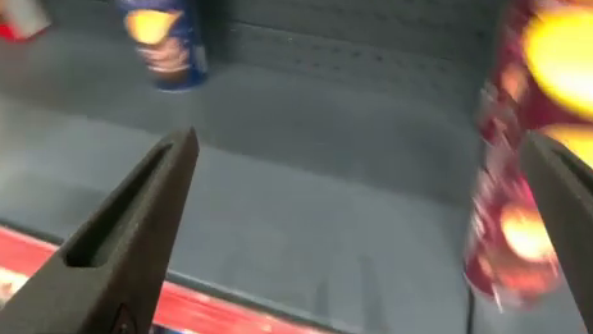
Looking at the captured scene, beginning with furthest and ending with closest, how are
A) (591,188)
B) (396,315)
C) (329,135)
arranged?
(329,135), (396,315), (591,188)

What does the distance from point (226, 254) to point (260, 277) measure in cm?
3.6

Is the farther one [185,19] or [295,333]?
[185,19]

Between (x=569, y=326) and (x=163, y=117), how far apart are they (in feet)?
1.366

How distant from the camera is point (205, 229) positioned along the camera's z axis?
1.195 feet

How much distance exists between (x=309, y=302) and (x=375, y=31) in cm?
29.2

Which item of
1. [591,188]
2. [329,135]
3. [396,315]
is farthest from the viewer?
[329,135]

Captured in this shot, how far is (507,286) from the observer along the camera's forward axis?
281mm

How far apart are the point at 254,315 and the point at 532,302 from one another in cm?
20.5

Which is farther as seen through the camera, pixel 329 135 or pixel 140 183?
pixel 329 135

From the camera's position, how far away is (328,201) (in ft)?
1.222

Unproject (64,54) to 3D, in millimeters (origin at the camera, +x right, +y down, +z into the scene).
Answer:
(-291, -143, 544)

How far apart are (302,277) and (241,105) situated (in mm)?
215

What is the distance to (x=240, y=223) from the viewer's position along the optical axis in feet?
1.198

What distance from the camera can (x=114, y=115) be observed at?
467 millimetres

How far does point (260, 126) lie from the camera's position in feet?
1.447

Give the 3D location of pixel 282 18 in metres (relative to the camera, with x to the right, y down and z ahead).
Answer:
(-0.015, -0.170, 0.473)

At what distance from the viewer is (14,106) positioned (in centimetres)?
48.4

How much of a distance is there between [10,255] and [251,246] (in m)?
0.203

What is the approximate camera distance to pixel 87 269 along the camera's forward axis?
78 mm

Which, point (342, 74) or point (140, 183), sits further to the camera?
point (342, 74)

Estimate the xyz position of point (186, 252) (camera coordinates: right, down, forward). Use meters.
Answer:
(-0.089, 0.070, 0.351)

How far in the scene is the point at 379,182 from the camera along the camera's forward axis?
382 mm
